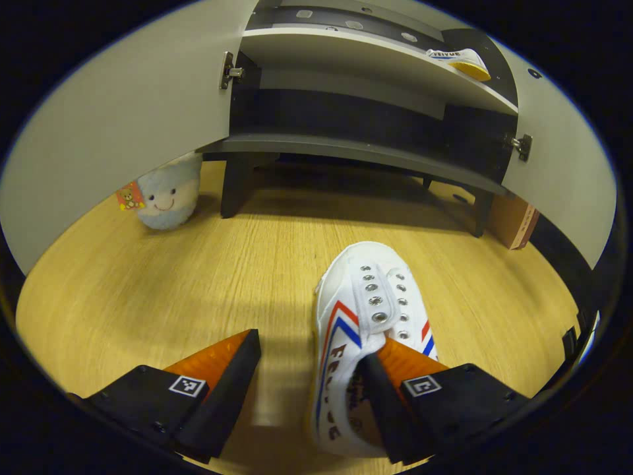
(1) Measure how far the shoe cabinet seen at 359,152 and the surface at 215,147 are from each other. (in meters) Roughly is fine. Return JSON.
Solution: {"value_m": 0.18}
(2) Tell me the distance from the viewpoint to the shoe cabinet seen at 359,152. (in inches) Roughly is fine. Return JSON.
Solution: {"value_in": 9}
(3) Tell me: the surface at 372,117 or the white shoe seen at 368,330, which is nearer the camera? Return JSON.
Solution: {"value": "white shoe seen at 368,330"}
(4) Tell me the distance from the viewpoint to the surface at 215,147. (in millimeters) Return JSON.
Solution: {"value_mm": 215}
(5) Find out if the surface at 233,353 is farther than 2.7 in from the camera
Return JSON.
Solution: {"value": true}
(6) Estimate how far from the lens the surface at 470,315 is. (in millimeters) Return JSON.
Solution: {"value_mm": 210}
